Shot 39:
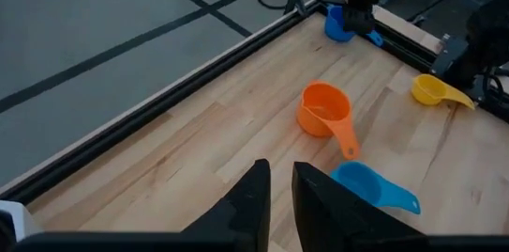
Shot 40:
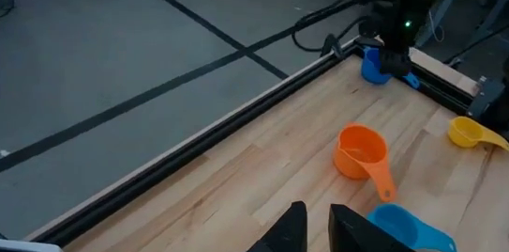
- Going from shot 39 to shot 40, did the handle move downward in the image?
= yes
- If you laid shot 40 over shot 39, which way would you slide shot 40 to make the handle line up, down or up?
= up
